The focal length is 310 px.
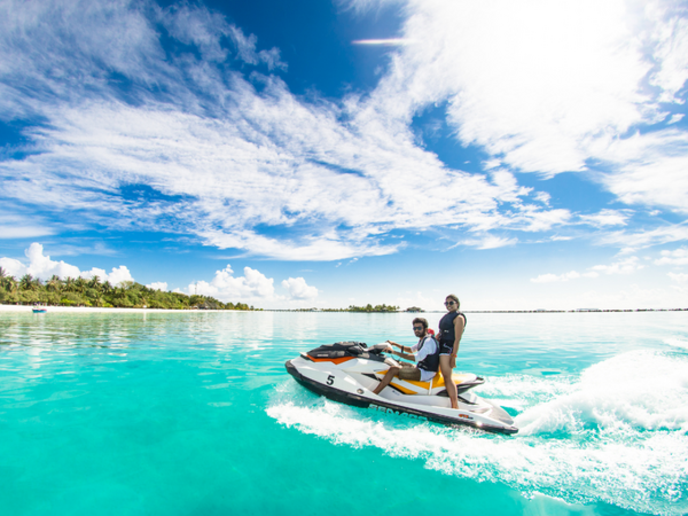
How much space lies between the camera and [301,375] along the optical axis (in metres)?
6.82

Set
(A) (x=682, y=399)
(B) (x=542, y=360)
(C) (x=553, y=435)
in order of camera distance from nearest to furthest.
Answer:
1. (C) (x=553, y=435)
2. (A) (x=682, y=399)
3. (B) (x=542, y=360)

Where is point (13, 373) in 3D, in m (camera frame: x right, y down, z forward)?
(-9.22, 3.22, 8.67)

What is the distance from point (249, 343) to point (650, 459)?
52.9ft

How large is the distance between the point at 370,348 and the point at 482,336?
1825cm

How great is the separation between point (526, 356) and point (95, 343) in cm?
2019

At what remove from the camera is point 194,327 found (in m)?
28.0

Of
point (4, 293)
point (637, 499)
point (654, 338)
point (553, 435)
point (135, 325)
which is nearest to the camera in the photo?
point (637, 499)

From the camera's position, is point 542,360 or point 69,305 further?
point 69,305

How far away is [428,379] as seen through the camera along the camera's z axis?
593 centimetres

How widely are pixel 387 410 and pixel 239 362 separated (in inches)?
285

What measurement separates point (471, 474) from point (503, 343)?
1618 centimetres

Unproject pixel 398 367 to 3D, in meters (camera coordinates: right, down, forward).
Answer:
(1.04, 2.09, 5.92)

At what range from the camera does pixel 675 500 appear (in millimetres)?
3385

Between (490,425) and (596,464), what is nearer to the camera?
(596,464)

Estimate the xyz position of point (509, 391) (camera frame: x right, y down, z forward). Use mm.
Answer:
(4163, 3364, 7828)

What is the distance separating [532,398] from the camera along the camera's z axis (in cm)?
730

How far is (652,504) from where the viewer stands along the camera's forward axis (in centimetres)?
333

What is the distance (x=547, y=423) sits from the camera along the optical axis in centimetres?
530

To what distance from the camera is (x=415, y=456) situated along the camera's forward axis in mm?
4445

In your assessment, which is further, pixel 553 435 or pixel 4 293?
pixel 4 293

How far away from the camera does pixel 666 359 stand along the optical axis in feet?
37.9

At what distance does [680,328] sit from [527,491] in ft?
132
